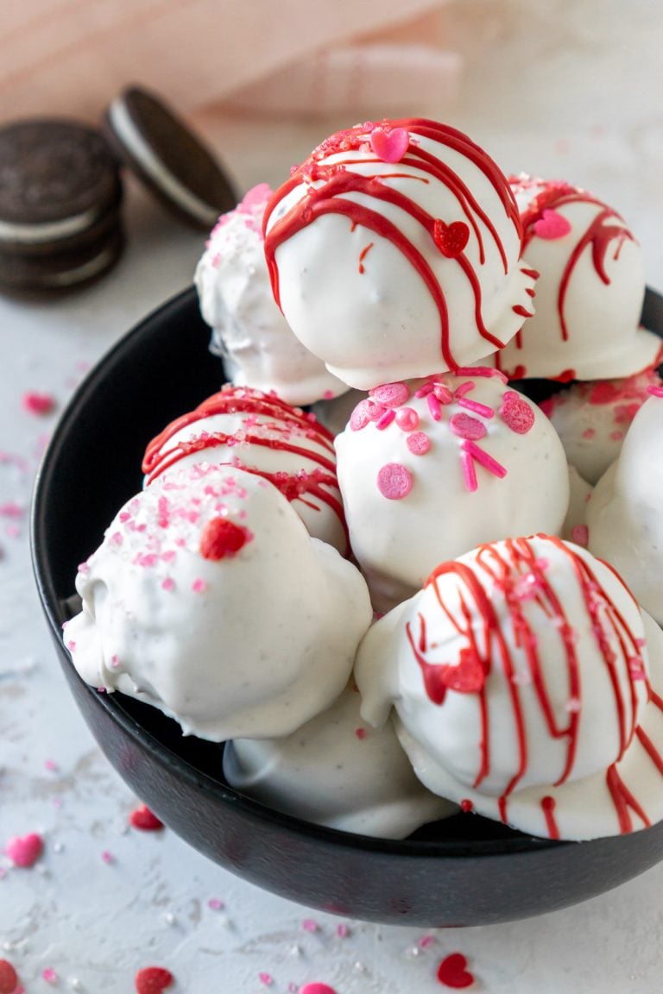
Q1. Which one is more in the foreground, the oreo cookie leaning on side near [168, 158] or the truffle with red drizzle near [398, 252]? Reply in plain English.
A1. Pretty sure it's the truffle with red drizzle.

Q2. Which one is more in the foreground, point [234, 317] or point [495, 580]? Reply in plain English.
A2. Pretty sure it's point [495, 580].

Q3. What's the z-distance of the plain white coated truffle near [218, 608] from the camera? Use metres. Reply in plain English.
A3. Looks like 0.217 metres.

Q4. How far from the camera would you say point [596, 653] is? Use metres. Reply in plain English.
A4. Close to 0.218 metres.

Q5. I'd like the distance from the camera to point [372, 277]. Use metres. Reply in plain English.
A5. Depth: 0.232 metres.

